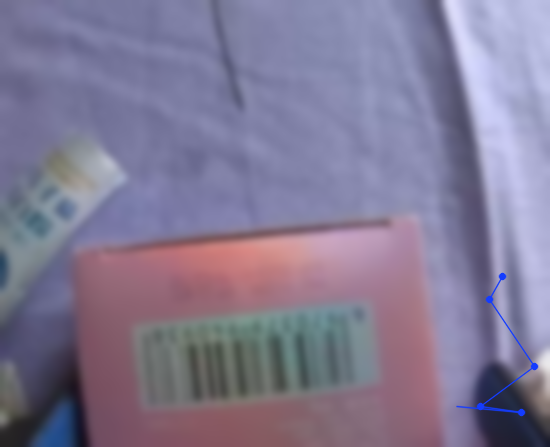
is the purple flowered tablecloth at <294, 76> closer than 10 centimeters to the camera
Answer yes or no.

no

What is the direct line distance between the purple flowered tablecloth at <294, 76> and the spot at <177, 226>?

approx. 6.8 centimeters

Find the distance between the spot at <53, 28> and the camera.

approx. 16.9 centimeters

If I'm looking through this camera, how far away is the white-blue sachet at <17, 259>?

approx. 12.4 centimeters

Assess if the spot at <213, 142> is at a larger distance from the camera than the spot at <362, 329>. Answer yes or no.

yes

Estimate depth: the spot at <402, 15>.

approx. 18.1 centimeters

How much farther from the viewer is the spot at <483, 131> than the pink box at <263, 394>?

approx. 7.5 centimeters

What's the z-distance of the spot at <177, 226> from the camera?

approx. 15.6 centimeters

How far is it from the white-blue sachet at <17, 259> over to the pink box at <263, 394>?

approx. 8.0 centimeters

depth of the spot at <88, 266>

approx. 9.8 centimeters

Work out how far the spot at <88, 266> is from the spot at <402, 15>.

approx. 15.4 centimeters

